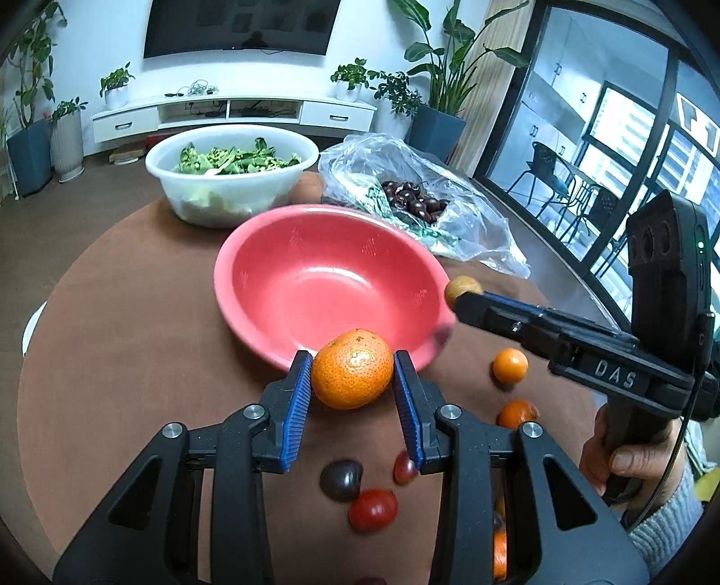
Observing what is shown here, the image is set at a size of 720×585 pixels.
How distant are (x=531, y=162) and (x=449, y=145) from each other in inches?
40.17

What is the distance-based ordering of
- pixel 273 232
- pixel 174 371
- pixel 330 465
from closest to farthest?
1. pixel 330 465
2. pixel 174 371
3. pixel 273 232

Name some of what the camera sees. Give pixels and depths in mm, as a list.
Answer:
- grape (405,468): 158 mm
- tan fruit (462,286): 158 mm
- orange mandarin (352,370): 107 mm
- empty red bowl (288,251): 275 mm
- dark plum (341,479): 140 mm
- red tomato (373,510): 123 mm

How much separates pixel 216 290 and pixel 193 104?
2079 mm

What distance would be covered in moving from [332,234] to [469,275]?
0.201m

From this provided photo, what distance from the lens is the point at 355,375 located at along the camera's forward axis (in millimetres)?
107

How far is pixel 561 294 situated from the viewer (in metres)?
1.405

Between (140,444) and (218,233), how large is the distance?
0.811 feet

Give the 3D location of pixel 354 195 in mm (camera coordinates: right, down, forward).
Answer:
(3, -111, 321)

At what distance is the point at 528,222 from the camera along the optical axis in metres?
2.069

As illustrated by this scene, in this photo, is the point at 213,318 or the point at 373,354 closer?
the point at 373,354

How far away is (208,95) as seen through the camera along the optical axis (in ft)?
4.275

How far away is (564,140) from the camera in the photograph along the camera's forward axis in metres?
2.285

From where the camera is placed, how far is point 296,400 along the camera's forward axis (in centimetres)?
9.1

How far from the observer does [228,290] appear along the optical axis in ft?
0.584

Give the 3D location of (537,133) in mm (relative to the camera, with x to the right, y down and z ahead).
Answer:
(2007, -1677, 2162)

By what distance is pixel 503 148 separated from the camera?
2.241 m

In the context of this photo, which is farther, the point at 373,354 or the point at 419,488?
the point at 419,488
